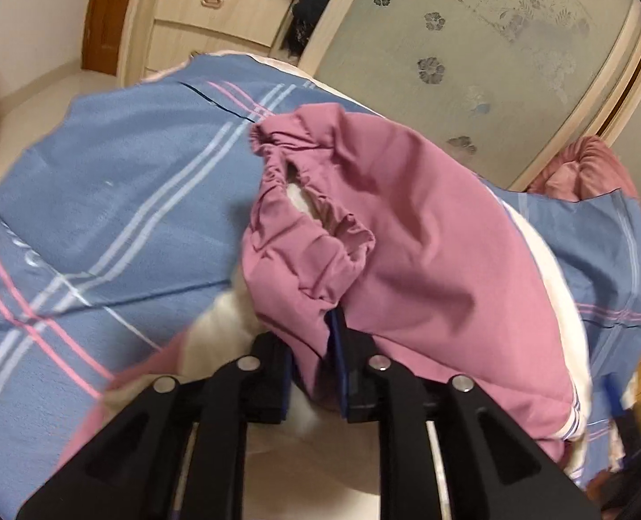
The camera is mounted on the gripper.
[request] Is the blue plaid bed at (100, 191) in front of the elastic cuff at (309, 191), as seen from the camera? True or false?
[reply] false
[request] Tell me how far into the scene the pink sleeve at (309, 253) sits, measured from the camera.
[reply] approx. 3.7 in
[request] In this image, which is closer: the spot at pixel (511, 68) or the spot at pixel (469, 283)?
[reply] the spot at pixel (469, 283)
